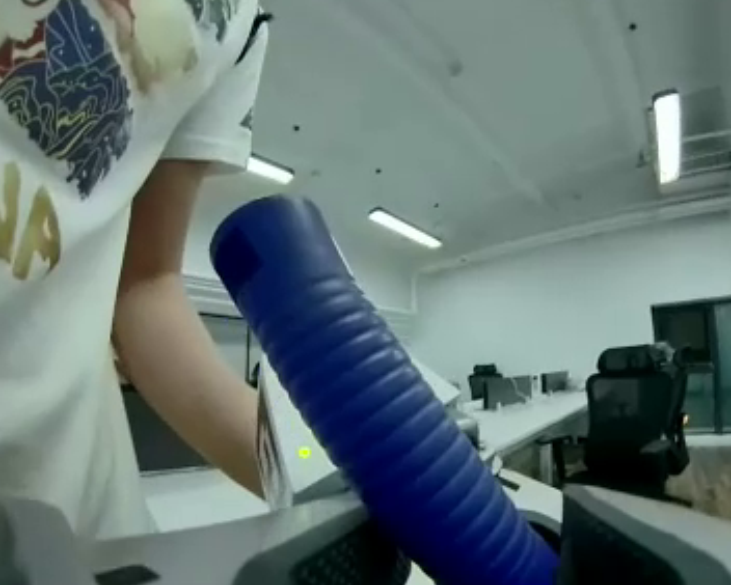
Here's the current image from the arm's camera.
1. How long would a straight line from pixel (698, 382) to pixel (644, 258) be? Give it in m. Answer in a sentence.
A straight line from pixel (698, 382) to pixel (644, 258) would be 1.8 m long.
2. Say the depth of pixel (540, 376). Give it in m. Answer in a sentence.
Seen from the camera, pixel (540, 376) lies at a depth of 2.9 m.
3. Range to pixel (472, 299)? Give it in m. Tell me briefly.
The scene depth at pixel (472, 299) is 4.9 m.
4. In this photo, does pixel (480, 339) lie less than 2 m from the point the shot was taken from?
Nope
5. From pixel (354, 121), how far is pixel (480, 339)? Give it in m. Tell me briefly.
The straight-line distance between pixel (354, 121) and pixel (480, 339) is 3.5 m.
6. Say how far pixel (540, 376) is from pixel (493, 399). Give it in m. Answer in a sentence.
The actual distance between pixel (540, 376) and pixel (493, 399) is close to 1.2 m.
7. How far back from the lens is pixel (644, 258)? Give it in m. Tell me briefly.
The camera is separated from pixel (644, 258) by 2.9 m.
